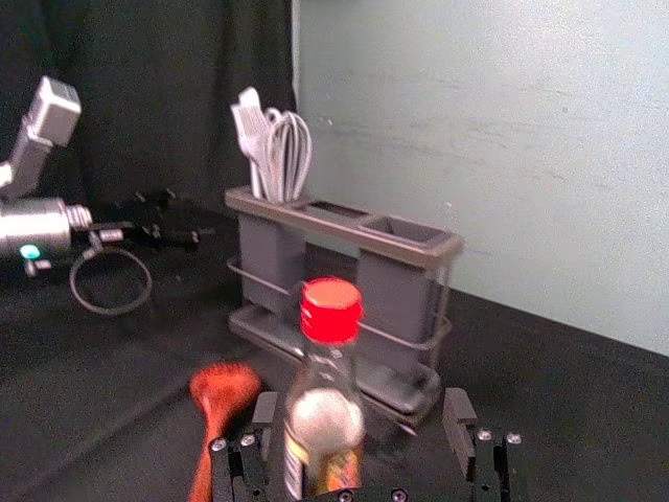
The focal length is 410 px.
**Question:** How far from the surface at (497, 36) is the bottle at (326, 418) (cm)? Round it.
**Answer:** 76

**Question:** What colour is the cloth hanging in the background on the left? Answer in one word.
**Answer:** Black

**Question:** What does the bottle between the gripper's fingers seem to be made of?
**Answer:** Clear glass or plastic

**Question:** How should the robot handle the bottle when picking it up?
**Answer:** Grip its body gently, keep it upright

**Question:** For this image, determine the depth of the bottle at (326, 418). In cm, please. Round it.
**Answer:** 22

